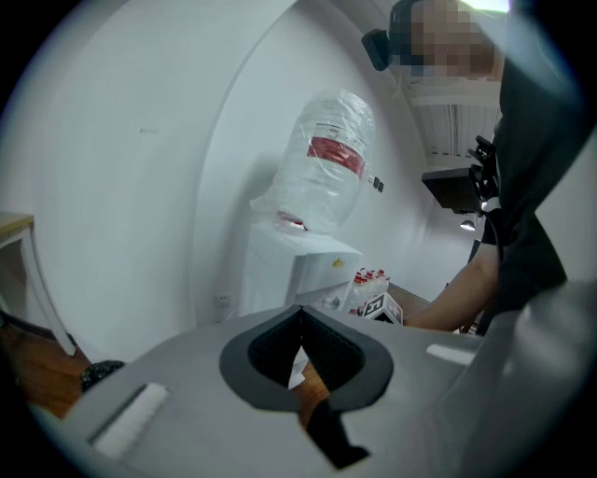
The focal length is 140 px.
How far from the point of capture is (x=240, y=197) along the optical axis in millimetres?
532

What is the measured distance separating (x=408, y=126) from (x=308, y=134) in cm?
196.0

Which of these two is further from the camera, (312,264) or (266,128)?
(266,128)

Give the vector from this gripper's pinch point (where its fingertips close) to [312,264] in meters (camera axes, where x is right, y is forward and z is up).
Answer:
(0.019, 0.194, -0.007)

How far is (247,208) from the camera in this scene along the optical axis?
1.832ft

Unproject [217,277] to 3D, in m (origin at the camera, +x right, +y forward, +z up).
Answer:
(-0.373, 0.569, -0.182)

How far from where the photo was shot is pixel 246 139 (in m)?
0.48

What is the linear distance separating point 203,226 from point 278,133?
50.1cm

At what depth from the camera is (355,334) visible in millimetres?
64

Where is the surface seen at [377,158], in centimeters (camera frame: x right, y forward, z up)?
(65.7, 102.7, 67.9)

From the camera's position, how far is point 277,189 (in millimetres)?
357

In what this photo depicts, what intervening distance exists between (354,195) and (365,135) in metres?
0.17

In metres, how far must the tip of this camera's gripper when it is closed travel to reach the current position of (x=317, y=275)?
0.22

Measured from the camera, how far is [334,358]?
69 mm

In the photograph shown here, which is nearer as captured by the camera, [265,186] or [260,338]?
[260,338]

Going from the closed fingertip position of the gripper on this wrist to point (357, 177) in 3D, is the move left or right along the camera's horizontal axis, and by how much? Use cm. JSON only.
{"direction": "right", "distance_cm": 14.9}

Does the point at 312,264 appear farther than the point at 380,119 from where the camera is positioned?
No

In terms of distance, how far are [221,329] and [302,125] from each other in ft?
1.44

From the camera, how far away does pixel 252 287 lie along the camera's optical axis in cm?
45.3

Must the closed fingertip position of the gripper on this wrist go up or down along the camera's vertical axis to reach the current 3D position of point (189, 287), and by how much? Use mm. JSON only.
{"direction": "down", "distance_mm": 163}

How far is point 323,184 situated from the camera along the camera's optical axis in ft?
1.07

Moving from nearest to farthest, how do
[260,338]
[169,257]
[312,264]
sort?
[260,338] < [312,264] < [169,257]

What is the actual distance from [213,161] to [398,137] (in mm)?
1750

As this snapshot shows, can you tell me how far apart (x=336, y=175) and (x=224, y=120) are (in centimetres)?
47.5

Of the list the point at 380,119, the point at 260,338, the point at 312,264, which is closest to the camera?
the point at 260,338

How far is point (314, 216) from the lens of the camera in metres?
0.35

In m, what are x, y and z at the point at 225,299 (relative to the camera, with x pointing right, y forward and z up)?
(-0.366, 0.607, -0.302)
